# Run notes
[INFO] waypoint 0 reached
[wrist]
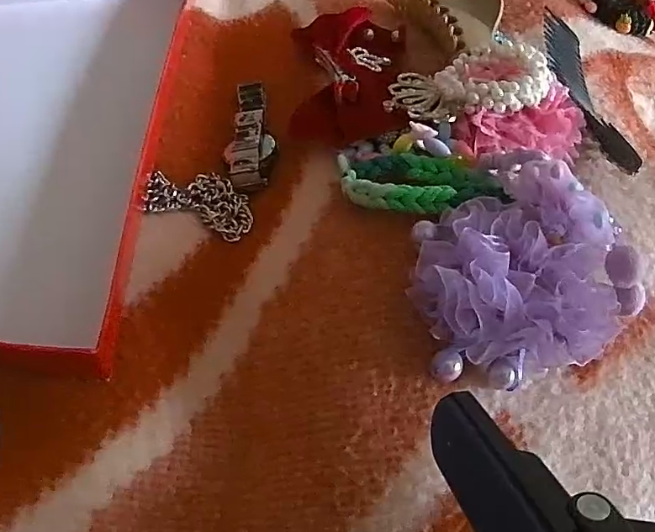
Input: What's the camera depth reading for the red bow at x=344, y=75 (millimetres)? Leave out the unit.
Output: 262
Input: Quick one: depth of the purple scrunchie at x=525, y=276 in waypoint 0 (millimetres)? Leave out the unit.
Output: 171
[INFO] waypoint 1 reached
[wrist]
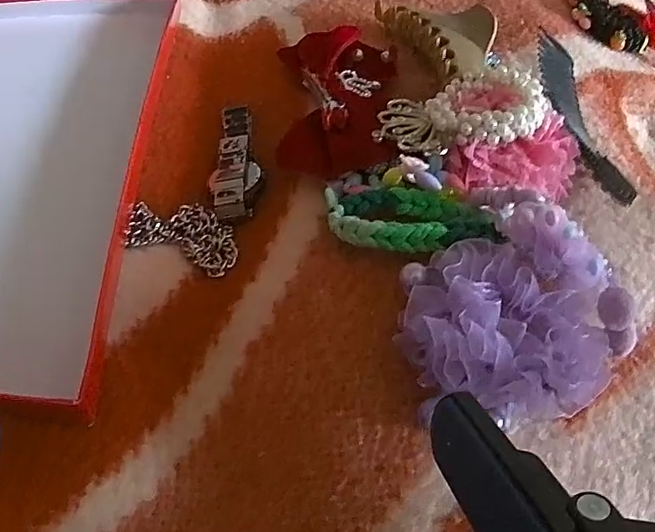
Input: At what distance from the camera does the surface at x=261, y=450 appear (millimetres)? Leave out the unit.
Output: 179
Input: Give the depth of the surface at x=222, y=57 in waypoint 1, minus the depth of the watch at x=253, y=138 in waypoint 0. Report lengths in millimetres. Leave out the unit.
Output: 58
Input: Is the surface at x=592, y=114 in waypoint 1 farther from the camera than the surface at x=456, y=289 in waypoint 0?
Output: yes
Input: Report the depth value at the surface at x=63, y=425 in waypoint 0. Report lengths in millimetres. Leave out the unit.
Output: 164
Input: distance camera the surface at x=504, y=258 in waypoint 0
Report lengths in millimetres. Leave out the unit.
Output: 171
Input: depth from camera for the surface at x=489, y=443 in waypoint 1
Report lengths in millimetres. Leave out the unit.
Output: 93
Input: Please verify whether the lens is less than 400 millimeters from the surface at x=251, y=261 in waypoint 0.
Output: yes
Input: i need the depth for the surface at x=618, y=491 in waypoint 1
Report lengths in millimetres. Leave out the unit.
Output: 165
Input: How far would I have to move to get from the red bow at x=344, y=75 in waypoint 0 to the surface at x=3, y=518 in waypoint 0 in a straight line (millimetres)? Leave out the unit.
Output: 255
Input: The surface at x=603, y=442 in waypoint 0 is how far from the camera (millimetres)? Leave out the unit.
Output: 168
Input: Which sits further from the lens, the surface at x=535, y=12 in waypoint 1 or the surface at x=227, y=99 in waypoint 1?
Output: surface at x=535, y=12 in waypoint 1
